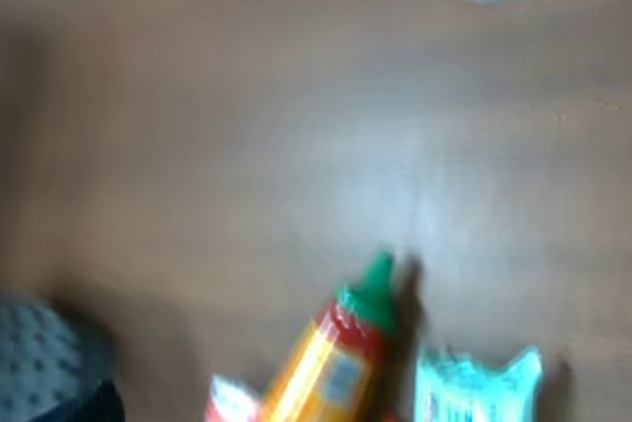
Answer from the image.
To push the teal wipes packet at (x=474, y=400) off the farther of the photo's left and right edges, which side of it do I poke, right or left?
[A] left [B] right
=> B
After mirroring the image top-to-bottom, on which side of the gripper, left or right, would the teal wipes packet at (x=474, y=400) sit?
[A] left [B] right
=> B
